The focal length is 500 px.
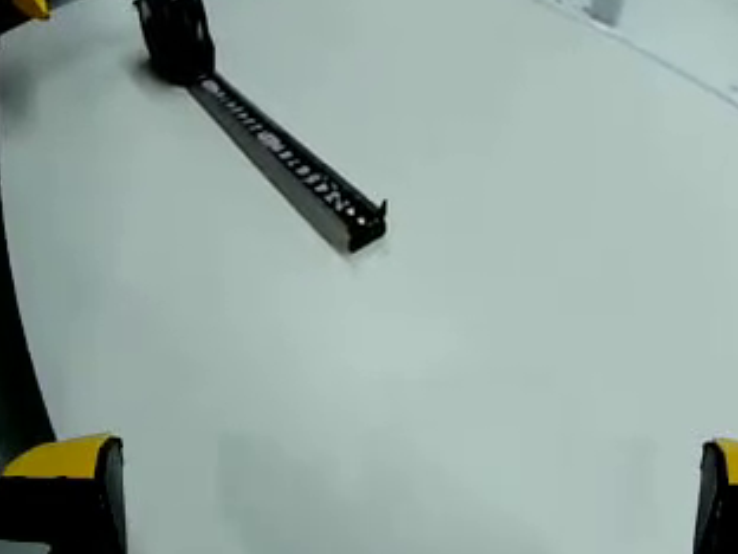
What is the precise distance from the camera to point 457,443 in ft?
0.65

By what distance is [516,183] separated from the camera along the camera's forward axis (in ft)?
0.97

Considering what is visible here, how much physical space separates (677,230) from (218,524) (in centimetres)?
29.5

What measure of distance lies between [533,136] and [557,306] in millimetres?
144

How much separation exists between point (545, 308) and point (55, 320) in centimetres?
25.5

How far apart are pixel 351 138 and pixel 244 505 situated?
9.16 inches

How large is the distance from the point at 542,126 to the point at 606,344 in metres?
0.18

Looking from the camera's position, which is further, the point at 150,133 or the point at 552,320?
the point at 150,133

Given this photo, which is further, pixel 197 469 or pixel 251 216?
pixel 251 216

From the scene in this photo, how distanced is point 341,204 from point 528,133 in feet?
0.50

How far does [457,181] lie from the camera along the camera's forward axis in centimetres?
29.5

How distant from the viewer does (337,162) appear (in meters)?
0.30

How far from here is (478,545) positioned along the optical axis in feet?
0.56

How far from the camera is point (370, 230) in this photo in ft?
0.85

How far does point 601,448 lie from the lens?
0.19 metres

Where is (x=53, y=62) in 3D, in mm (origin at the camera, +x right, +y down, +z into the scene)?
(-337, -205, 412)

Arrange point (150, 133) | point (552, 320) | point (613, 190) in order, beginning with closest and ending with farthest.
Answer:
point (552, 320), point (613, 190), point (150, 133)

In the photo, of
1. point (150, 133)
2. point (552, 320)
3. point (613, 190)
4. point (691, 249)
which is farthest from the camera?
point (150, 133)

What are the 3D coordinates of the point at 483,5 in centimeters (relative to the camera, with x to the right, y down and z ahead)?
(12.2, -29.2, 47.5)

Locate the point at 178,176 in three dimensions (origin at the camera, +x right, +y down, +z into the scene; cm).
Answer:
(-12.3, -6.0, 29.9)

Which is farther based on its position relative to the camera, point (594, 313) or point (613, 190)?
point (613, 190)

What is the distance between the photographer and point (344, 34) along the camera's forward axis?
42.0 cm

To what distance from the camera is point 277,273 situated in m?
0.25
